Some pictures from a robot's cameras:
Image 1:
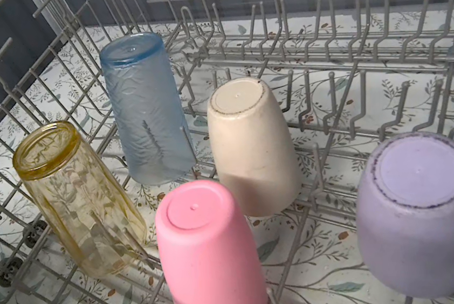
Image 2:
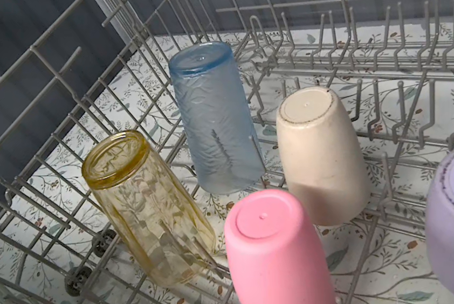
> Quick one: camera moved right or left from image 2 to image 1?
right
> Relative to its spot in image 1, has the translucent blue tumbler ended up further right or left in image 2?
right
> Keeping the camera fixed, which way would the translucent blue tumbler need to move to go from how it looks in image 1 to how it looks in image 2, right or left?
right
